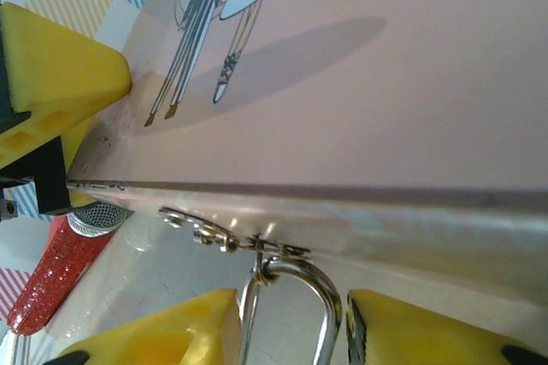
If the red glittery stick at 58,269 were shoved to the right across the picture, would it head toward the middle or the edge?
1) the middle
2) the edge
Answer: 1
Suppose a toss meant for the little hasp at 217,232 hit the red glittery stick at 58,269 instead. Did it go wide to the right or left of the target, as seen by the camera?
1) left
2) right
Answer: 1
With view-space z negative in front of the camera, would the red glittery stick at 58,269 or the little hasp at 217,232 have a z of greater magnitude? Pick the red glittery stick at 58,269 or the little hasp at 217,232.
1) the little hasp
2) the red glittery stick
Answer: 2
